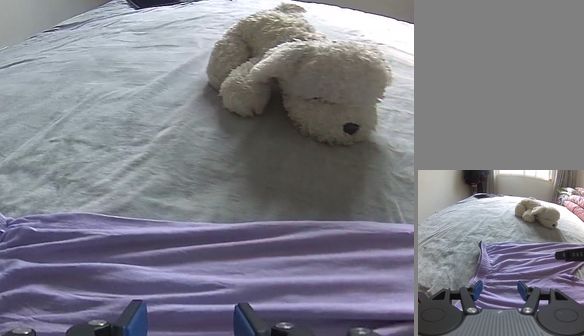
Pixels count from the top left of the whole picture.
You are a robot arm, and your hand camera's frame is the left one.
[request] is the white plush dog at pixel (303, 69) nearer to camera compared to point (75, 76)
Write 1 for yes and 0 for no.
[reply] 1
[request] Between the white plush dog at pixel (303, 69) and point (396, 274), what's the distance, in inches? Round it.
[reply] 9 in.
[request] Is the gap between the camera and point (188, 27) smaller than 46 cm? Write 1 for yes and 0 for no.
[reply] 0
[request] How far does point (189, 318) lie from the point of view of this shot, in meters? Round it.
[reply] 0.21 m.
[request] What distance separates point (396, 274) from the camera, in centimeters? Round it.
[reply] 23 cm.
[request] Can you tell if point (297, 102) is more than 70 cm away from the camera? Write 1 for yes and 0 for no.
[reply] 0
